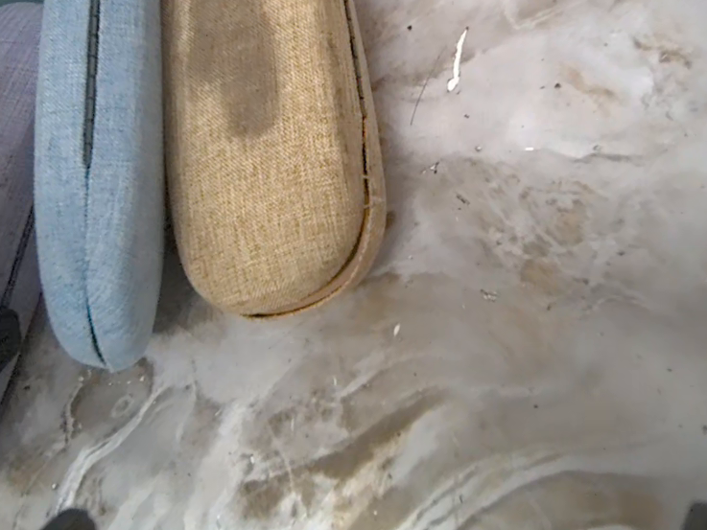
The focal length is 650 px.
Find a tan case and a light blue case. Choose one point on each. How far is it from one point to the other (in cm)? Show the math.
Tan case: pixel (270, 103), depth ≈ 17.8 cm
Light blue case: pixel (97, 68), depth ≈ 18.1 cm
Offset across the image ≈ 5.0 cm
Depth offset = 18.1 − 17.8 = 0.3 cm
Distance = √(offset across the image² + depth offset²) = √(5.0² + 0.3²) = 5.0 cm
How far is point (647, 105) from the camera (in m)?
0.170
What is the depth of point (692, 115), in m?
0.164
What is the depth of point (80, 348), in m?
0.178
